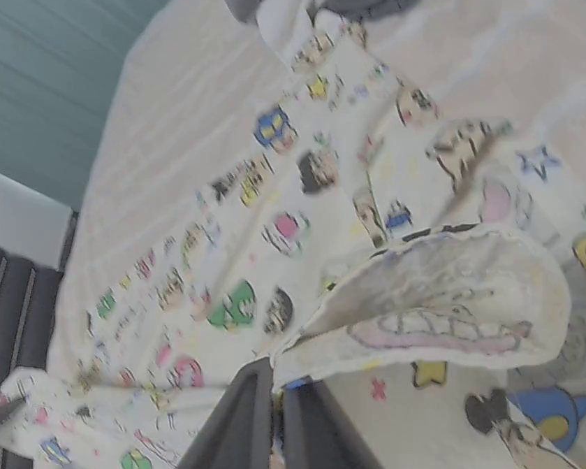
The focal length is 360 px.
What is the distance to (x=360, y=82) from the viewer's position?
0.253 metres

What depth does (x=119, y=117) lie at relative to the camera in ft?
2.830

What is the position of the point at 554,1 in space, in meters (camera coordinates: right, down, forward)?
(0.189, -0.154, 0.188)

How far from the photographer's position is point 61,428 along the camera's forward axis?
315 millimetres

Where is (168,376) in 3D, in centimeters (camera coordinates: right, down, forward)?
(-11.4, 13.6, 32.3)

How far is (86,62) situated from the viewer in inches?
55.40

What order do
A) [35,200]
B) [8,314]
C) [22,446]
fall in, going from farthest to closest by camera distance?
[35,200] > [8,314] > [22,446]

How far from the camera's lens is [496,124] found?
0.622 ft

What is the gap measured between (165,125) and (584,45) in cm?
59.3

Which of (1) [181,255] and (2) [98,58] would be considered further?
(2) [98,58]

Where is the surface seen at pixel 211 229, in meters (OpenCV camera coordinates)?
(-0.081, -0.004, 0.360)

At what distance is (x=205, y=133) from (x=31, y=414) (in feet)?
1.355

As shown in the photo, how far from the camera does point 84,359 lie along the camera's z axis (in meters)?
0.461

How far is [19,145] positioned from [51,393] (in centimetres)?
198.6

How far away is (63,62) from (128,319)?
5.147ft

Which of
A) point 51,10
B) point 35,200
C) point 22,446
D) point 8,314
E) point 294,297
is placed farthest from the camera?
point 35,200

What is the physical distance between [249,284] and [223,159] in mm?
181

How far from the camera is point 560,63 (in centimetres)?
18.3

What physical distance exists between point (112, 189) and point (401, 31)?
61.2 centimetres

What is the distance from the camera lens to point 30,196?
192.3 centimetres

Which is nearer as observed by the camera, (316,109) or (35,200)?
(316,109)

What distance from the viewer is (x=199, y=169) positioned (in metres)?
0.447

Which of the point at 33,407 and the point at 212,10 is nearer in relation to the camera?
the point at 33,407
